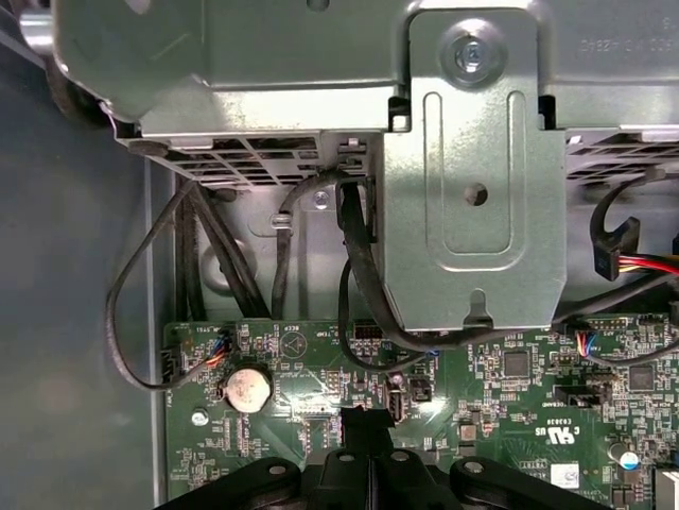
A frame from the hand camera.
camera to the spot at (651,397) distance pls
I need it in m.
0.192 m
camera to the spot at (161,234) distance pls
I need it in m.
0.196 m
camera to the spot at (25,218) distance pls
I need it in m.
0.115 m
